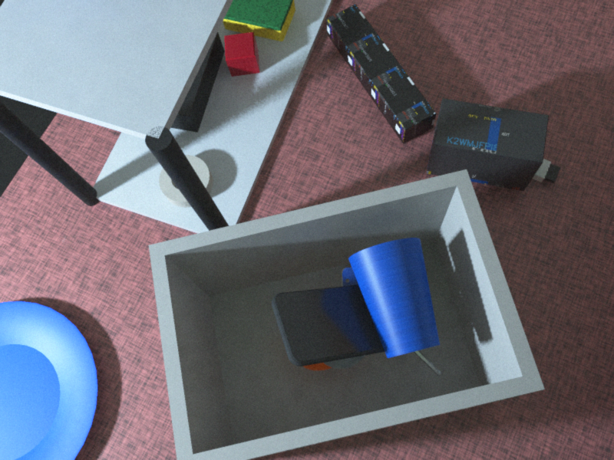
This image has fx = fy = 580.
Of the pair the cup seen at (397,295) and the cube seen at (242,54), the one farther out is the cube.
The range from the camera to the plug seen at (546,172) is 69.0 centimetres.
Between the surface at (328,300) and the box seen at (381,73), the lens is nearest to the surface at (328,300).
